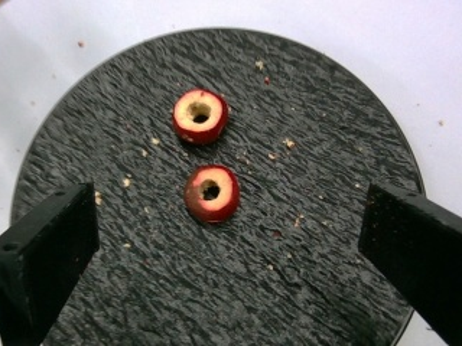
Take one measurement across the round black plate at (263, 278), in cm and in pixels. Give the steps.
Physical span ≈ 20.6 cm
Edge pixels: (18, 186), (420, 186)
Apparent span = 420 - 18 = 402 px
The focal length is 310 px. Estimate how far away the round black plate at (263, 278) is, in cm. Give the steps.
Depth = focal length * physical span / apparent span = 310 * 20.6 / 402 = 15.9 cm
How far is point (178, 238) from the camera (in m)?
0.165
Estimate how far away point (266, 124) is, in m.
0.181
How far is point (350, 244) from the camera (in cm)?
15.2
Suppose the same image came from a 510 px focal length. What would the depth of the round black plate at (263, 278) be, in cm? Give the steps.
Depth = focal length * physical span / apparent span = 510 * 20.6 / 402 = 26.1 cm
